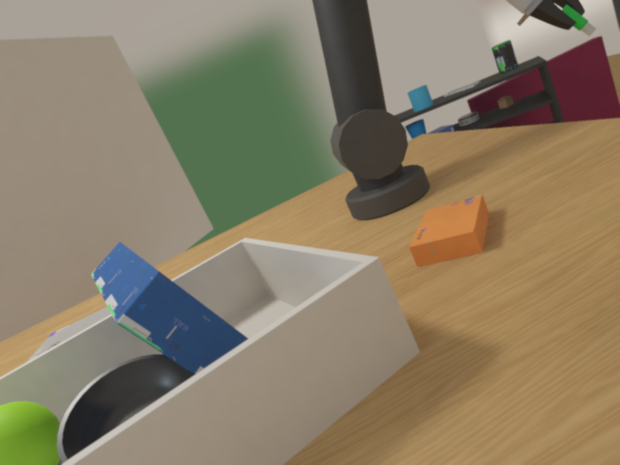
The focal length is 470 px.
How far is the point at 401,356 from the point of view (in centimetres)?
31.2

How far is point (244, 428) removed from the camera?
10.35 inches

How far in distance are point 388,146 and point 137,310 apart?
43.2 centimetres

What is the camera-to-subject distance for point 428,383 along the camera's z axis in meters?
0.286

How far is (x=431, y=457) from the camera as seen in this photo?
0.233 meters

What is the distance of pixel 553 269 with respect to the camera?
34.2 cm

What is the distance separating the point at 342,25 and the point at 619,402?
0.524 metres

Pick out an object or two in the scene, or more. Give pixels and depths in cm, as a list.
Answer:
- plug [580,21]: 64.2 cm
- box [163,311]: 28.8 cm

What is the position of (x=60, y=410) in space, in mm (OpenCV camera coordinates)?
(-239, 170, 446)

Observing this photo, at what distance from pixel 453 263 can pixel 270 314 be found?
0.193 meters

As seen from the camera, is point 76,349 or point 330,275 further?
point 76,349

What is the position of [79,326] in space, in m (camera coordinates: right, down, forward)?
(-0.262, 0.107, 0.531)

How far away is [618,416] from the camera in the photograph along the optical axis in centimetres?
21.0

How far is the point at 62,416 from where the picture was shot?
0.447 meters

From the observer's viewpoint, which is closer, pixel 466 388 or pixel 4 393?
pixel 466 388

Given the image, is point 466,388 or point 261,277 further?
point 261,277

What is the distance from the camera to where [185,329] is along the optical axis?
296mm
